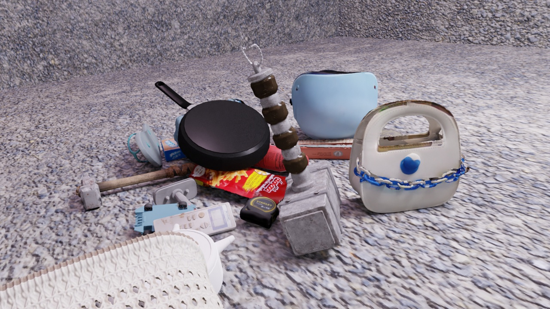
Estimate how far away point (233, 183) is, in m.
0.804
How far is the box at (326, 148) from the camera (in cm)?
96.0
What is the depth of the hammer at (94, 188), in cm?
89.4
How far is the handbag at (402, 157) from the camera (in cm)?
69.2
